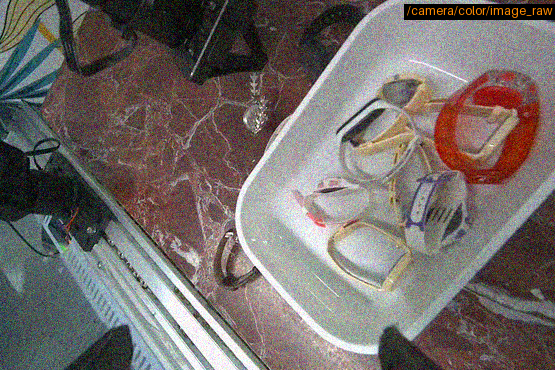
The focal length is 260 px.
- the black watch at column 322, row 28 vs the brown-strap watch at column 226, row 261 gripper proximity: The brown-strap watch
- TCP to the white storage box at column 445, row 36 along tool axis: 179 mm
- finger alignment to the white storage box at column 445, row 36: Right by 158 mm, then up by 102 mm
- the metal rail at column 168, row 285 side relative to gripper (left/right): Left
